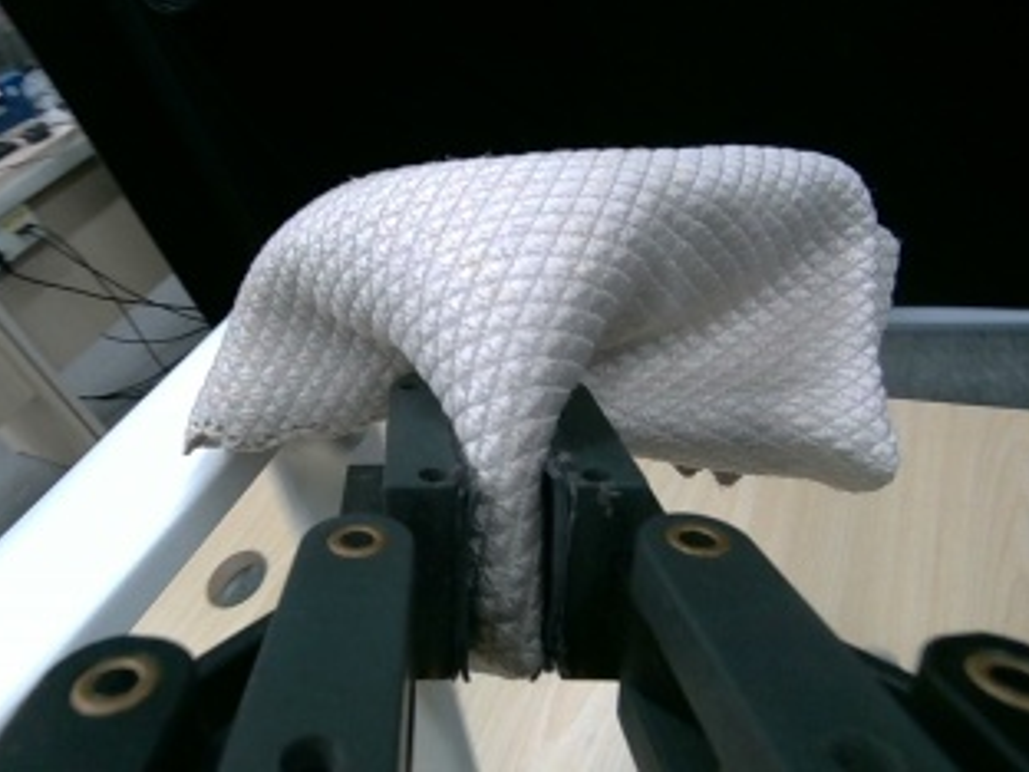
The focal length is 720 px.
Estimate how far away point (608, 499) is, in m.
0.08
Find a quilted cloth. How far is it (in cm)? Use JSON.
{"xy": [585, 291], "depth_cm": 8.8}
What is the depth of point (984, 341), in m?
1.17
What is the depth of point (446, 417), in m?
0.09
